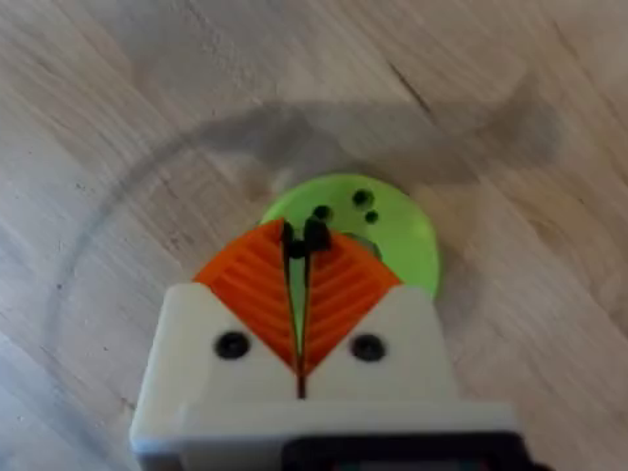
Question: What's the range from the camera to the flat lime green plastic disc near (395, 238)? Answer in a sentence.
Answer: Measured from the camera, the flat lime green plastic disc near (395, 238) is 24.2 cm away.

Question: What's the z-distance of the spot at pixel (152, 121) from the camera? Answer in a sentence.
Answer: The distance between the lens and the spot at pixel (152, 121) is 23.0 cm.

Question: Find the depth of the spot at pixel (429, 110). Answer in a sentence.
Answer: The spot at pixel (429, 110) lies at roughly 24.3 cm from the camera.

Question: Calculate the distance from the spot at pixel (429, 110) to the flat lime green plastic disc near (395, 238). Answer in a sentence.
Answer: The flat lime green plastic disc near (395, 238) lies at a distance from the spot at pixel (429, 110) of about 6.7 cm.

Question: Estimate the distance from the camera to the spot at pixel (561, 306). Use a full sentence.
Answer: The distance from the camera to the spot at pixel (561, 306) comes out to 26.7 cm.

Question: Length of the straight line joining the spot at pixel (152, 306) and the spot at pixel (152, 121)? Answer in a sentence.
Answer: The segment joining the spot at pixel (152, 306) and the spot at pixel (152, 121) has a length of 9.4 cm.

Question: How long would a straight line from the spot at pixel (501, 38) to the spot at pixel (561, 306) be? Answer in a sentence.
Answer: The distance separating the spot at pixel (501, 38) and the spot at pixel (561, 306) is roughly 14.5 cm.

